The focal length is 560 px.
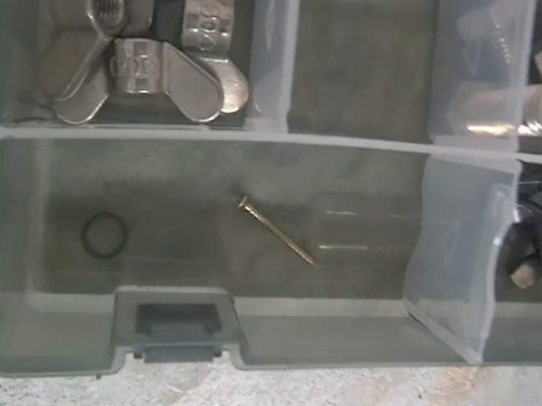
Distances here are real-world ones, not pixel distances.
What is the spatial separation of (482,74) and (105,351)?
5.62 inches

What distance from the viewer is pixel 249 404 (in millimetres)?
220

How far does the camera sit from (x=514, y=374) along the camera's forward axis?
0.245 meters

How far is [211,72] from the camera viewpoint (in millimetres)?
188

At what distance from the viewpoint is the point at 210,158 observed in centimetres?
20.3

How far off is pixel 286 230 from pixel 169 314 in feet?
0.183

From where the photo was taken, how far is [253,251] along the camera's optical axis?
0.211 meters

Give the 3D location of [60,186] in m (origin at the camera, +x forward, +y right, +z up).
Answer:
(0.194, -0.072, 0.006)

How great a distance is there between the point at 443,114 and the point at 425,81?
17mm

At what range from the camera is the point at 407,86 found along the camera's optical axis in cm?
21.5

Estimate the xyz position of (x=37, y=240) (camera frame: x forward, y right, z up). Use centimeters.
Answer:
(19.4, -8.0, -1.1)

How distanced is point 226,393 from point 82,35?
5.18 inches

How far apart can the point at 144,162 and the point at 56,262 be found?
4.4cm

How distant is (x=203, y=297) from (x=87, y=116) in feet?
0.231

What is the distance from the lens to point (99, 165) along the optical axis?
0.640ft

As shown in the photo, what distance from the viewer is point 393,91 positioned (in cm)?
21.4

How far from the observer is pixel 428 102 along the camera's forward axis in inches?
8.58

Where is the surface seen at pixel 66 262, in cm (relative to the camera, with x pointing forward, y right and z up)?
(19.8, -7.1, -1.9)
